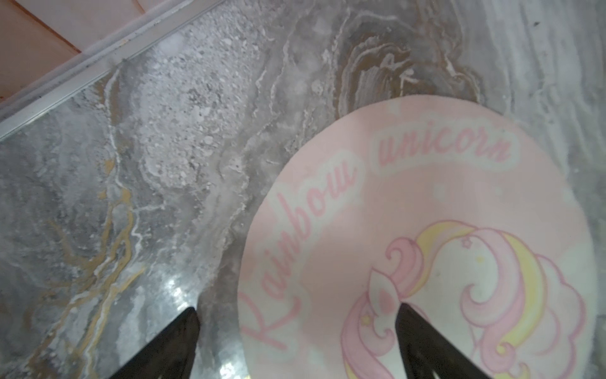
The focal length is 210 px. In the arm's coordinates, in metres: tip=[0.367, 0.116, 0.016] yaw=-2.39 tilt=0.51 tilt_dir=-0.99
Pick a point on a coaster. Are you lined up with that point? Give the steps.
Coaster: at (419, 208)
Going straight down, the gripper lands at: (297, 310)
Gap right in the image ~ 0.059 m
Gap up in the image ~ 0.043 m
Image right, in the arm's axes = (cos(yaw), sin(yaw)) = (cos(-2.39), sin(-2.39)) = (-0.731, -0.683)
Image up, in the arm's axes = (-sin(yaw), cos(yaw)) = (0.683, -0.731)
Move = gap right * image right + gap up * image up = 0.059 * (-0.731, -0.683) + 0.043 * (0.683, -0.731) = (-0.014, -0.072) m
New position = tip + move = (0.367, 0.116) + (-0.014, -0.072) = (0.353, 0.044) m
Distance to move = sqrt((-0.014)**2 + (-0.072)**2) = 0.073 m
Lined up (within 0.02 m)? 0.073 >= 0.02, so no
